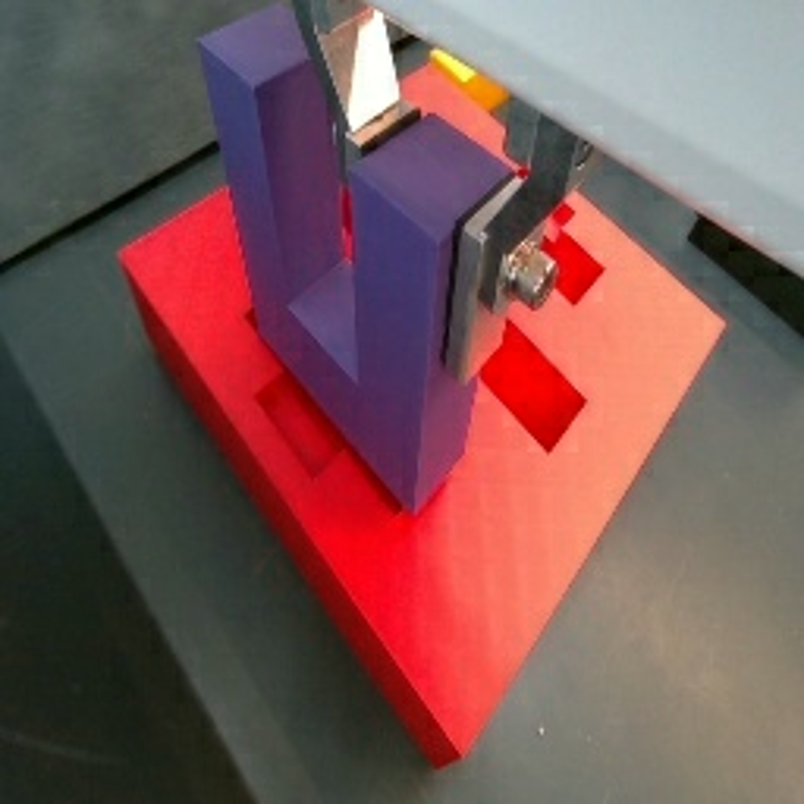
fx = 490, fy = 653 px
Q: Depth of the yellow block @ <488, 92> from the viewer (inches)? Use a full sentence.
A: In this image, the depth of the yellow block @ <488, 92> is roughly 16.1 in.
